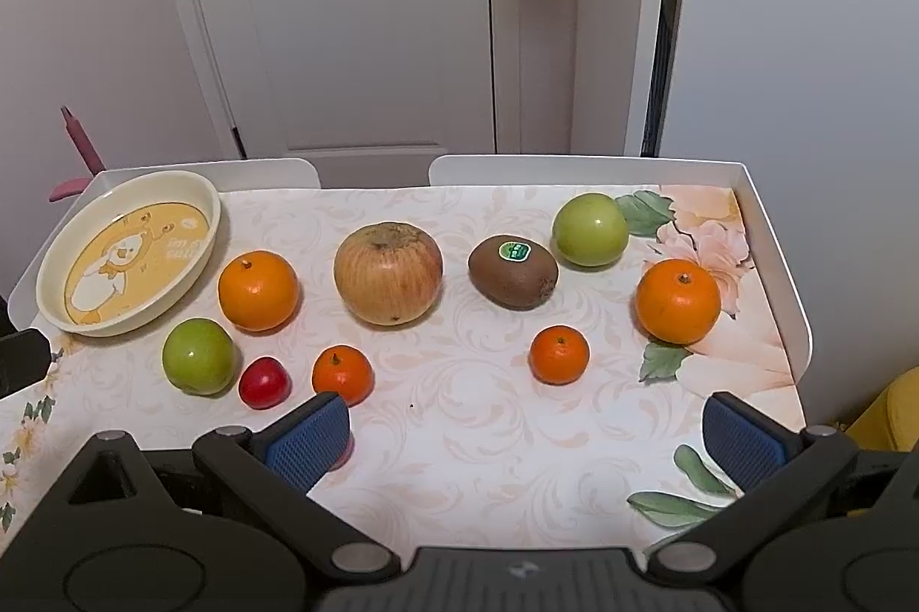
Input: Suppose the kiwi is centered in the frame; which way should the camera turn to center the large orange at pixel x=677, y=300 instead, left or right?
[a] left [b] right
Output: b
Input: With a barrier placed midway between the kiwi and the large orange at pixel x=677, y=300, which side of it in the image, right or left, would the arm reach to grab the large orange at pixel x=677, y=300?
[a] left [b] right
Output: b
